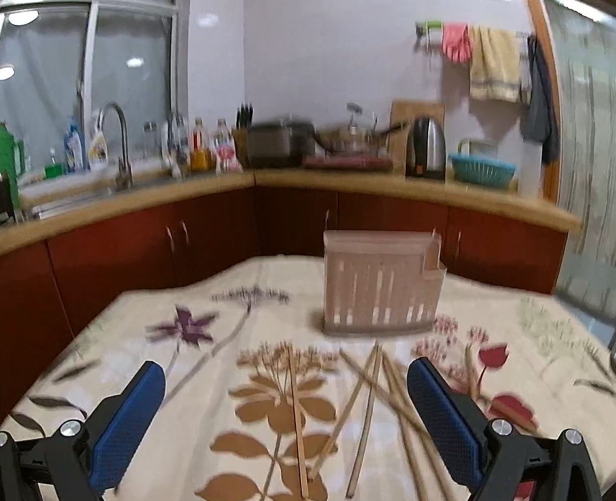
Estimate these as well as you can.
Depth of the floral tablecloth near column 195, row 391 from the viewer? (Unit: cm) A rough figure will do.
32 centimetres.
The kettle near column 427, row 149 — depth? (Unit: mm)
905 millimetres.
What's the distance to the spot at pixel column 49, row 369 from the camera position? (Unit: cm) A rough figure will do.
31 centimetres.
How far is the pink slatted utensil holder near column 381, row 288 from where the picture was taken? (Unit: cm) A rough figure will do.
41 centimetres.
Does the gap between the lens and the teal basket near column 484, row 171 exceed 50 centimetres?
Yep.
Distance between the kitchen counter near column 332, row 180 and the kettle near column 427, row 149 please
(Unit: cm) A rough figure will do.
34 centimetres.
